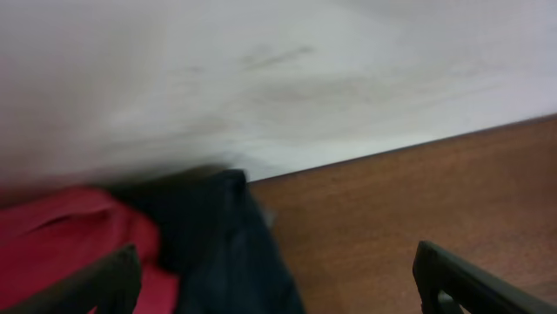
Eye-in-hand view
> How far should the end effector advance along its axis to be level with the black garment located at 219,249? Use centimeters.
7.2 centimeters
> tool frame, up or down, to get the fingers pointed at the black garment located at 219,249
Down
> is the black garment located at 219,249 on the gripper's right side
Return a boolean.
False
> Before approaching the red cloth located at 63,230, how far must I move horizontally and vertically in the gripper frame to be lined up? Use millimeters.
Left by 133 millimeters; down by 44 millimeters
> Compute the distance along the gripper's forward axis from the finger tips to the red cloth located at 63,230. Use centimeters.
6.4 centimeters
